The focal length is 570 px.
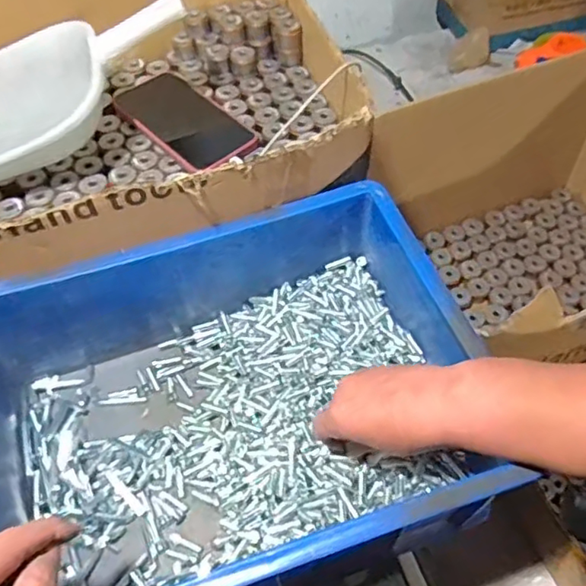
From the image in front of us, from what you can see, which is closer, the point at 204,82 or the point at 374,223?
the point at 374,223

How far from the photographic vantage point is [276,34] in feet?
2.164

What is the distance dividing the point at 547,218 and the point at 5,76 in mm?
818

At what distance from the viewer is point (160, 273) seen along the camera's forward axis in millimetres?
518

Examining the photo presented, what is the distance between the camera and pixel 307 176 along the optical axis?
51.1 centimetres

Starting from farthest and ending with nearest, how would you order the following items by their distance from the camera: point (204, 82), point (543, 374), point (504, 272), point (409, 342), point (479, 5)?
1. point (479, 5)
2. point (504, 272)
3. point (204, 82)
4. point (409, 342)
5. point (543, 374)

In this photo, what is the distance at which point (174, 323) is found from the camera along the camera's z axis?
0.587 metres

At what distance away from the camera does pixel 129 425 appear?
21.72 inches

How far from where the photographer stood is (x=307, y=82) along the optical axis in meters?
0.650

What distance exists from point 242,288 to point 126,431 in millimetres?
178

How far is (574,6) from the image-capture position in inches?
48.67

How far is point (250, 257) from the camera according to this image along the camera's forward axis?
54.2cm

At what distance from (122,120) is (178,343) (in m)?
0.250

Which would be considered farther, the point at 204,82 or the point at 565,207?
the point at 565,207

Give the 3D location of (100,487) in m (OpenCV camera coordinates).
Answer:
(-0.169, 0.172, 0.505)

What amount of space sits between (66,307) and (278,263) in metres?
0.200

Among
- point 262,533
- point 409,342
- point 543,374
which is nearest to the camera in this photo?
point 543,374

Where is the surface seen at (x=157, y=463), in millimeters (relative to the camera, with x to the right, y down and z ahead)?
(-124, 157, 522)

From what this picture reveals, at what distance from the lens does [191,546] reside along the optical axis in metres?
0.482

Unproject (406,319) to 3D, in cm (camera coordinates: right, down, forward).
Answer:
(10.8, 2.5, 53.7)

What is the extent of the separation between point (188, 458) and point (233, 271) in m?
0.179

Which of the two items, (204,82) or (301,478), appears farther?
(204,82)

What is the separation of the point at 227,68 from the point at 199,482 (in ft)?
1.482
